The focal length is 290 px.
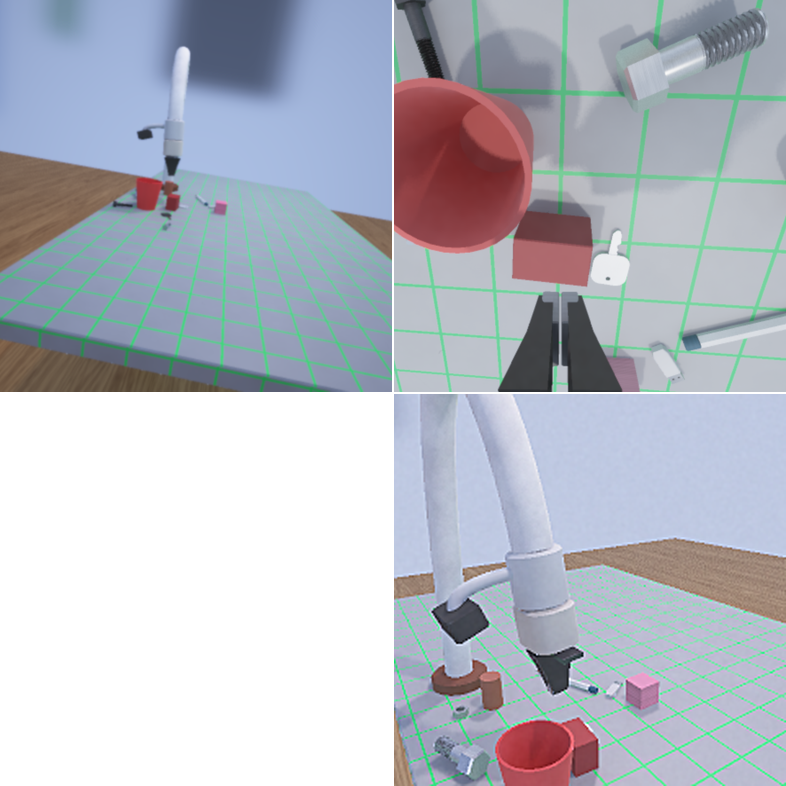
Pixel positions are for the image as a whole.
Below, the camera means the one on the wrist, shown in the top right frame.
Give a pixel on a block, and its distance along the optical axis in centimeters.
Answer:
[552,248], 17.6 centimeters

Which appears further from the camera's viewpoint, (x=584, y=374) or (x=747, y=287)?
(x=747, y=287)

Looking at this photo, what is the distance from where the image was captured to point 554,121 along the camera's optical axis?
0.615 ft

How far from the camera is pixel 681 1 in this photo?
16.6 centimetres

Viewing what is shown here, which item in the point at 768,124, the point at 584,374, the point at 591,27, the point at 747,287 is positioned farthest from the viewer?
the point at 747,287

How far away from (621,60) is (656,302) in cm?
18.9

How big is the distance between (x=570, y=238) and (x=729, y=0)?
16.4 centimetres

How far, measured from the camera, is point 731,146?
19.9 cm

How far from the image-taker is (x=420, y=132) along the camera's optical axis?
0.142m

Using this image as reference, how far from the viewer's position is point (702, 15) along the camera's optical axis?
0.169 meters

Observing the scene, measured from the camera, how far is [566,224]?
199 mm

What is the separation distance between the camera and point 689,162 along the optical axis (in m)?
0.202

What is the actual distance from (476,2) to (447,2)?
18 millimetres

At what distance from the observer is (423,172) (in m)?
0.147

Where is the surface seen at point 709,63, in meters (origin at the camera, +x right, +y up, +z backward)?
(0.063, 0.071, -0.159)

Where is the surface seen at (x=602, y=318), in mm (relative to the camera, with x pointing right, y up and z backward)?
(9, -105, -252)

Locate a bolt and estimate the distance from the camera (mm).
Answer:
(686, 57), 154 mm

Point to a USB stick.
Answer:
[667,364]

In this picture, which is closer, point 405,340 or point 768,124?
point 768,124

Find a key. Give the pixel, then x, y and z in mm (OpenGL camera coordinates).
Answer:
[611,264], at (15, -54, -227)

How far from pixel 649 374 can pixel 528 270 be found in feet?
0.589

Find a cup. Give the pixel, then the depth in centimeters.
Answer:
(445,163), 16.6 centimeters

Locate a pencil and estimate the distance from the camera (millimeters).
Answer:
(759, 327), 248 millimeters
